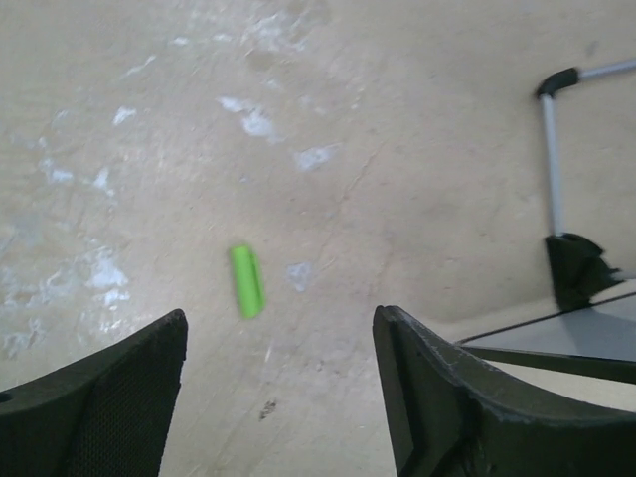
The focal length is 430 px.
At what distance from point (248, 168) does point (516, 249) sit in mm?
179

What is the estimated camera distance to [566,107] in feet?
0.901

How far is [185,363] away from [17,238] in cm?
17.3

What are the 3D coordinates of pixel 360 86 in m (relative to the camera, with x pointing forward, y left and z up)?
(0.252, -0.025, 0.089)

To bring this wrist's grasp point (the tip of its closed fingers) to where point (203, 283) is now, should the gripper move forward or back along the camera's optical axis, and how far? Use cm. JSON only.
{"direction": "forward", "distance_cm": 10.1}

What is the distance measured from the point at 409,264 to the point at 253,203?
0.104 metres

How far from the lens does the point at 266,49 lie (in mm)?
241

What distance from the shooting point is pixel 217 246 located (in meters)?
0.248

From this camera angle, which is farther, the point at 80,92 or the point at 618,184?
the point at 618,184

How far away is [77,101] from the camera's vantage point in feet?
0.747

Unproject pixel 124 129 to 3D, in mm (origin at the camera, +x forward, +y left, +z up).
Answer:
(233, 107, 60)

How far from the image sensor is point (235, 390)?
259 mm

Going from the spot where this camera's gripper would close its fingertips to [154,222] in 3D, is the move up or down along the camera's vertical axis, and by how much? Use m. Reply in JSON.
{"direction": "up", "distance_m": 0.035}

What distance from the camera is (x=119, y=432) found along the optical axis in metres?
0.078

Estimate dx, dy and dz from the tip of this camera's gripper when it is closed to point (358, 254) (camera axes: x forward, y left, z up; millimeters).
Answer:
(115, -35, 15)

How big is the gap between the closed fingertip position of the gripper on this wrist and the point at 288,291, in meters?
0.111

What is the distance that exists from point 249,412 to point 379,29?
0.243 m

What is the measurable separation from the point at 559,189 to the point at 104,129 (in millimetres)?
280

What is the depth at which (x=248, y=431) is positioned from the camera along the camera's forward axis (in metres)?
0.264

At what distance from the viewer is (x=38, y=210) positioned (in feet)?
0.755

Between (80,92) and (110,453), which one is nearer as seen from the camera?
(110,453)

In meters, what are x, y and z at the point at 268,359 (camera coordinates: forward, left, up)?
(0.261, 0.030, -0.074)

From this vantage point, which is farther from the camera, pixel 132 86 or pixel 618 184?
pixel 618 184

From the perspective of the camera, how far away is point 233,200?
24.7cm

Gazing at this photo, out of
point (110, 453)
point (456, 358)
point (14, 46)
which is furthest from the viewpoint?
point (14, 46)

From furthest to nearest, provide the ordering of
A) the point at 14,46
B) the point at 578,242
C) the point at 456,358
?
the point at 578,242, the point at 14,46, the point at 456,358

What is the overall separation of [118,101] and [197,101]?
0.138 feet
